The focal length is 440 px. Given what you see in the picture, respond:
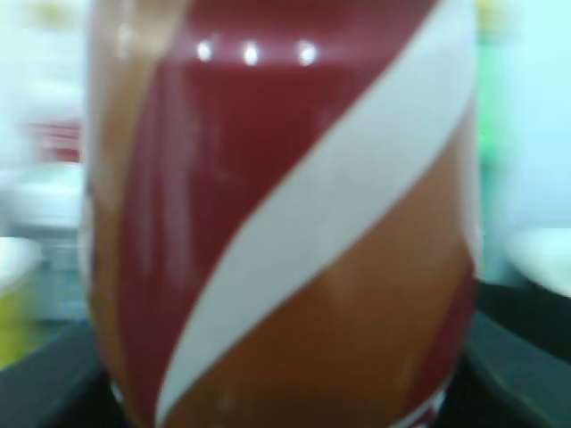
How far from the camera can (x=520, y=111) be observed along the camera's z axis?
1.398 feet

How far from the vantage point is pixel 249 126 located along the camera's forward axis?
0.175 ft

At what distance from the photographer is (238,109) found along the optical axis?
0.175ft

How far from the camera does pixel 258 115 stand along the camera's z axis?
2.10 inches

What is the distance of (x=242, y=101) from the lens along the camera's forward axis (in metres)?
0.053

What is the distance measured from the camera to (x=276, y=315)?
5.9 centimetres

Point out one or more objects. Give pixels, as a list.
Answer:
- white swirl (285, 222)

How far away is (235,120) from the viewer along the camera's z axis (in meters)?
0.053
